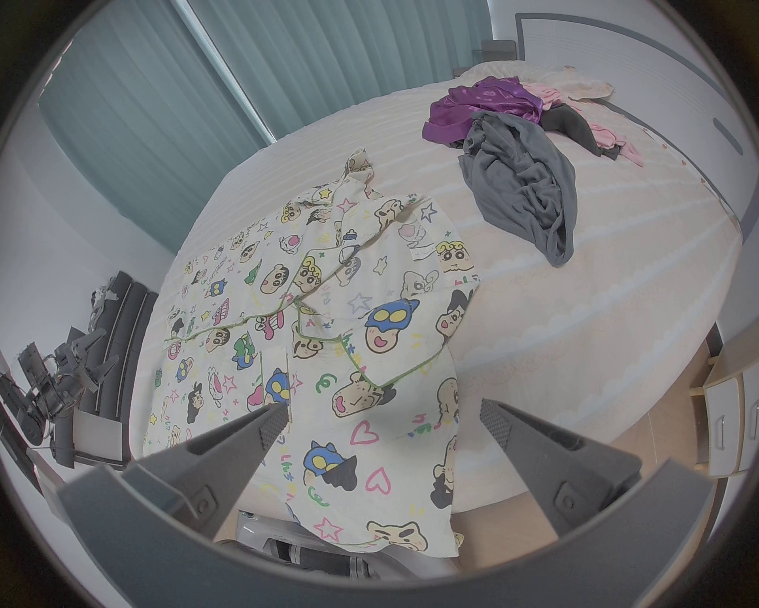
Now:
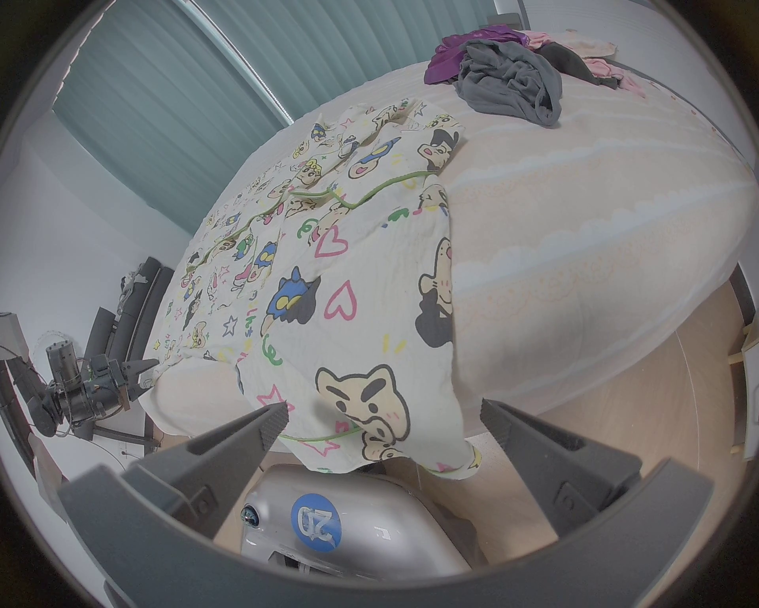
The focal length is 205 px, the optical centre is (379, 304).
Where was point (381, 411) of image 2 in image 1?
[411, 541]
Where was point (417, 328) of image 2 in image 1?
[431, 498]
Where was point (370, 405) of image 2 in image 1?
[405, 539]
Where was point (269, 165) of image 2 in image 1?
[251, 211]
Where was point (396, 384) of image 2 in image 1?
[420, 530]
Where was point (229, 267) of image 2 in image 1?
[234, 380]
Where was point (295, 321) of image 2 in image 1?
[340, 486]
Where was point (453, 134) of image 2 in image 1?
[468, 294]
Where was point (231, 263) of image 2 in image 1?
[235, 374]
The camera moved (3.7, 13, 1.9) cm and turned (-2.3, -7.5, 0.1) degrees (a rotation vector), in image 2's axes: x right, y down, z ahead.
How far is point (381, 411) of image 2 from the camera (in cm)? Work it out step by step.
Match in image 1: (411, 541)
Lens distortion: too large to triangulate
Depth by eye ≈ 8.1 cm
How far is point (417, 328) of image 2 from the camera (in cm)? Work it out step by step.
Match in image 1: (431, 498)
Lens distortion: too large to triangulate
Depth by eye ≈ 9.5 cm
